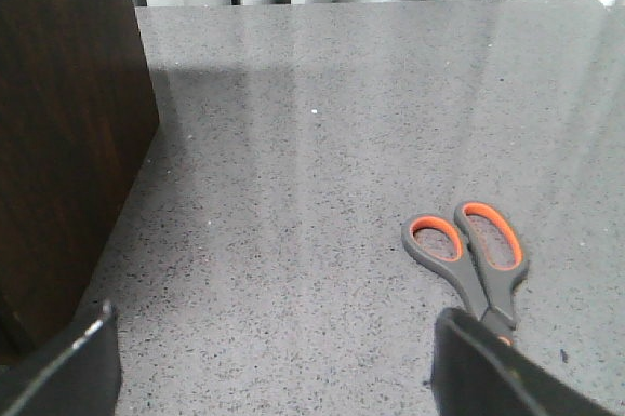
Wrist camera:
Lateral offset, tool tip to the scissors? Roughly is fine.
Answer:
To be in line with the scissors, the fingertips should slide 13 cm to the right.
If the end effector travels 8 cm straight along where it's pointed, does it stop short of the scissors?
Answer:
Yep
